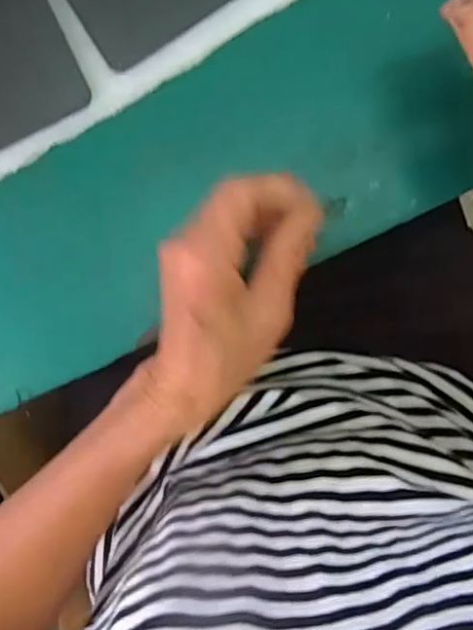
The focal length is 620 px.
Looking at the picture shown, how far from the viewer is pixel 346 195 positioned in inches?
14.07

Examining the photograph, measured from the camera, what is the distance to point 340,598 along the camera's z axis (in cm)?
26.1

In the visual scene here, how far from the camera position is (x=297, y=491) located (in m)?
0.334

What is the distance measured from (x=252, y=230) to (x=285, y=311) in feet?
0.142

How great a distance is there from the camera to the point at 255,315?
0.296m

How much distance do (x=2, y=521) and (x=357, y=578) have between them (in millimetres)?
184

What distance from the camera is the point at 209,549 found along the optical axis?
0.957 ft

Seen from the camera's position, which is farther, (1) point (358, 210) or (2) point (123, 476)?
(1) point (358, 210)

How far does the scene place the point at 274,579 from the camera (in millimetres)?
273

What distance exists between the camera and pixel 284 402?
1.326 ft

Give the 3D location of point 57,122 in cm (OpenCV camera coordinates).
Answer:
(-10.4, -11.2, 34.1)

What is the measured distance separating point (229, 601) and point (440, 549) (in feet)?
0.306

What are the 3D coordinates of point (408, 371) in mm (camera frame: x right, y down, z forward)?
(123, 39, 462)

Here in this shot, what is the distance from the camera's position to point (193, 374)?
0.985 feet

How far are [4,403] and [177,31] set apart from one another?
0.792 ft

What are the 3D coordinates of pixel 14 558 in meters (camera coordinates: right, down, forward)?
(-0.114, 0.124, 0.314)

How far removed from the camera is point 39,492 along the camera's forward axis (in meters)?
0.326

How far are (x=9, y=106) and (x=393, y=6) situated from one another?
0.224 meters

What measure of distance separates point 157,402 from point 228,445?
108 mm
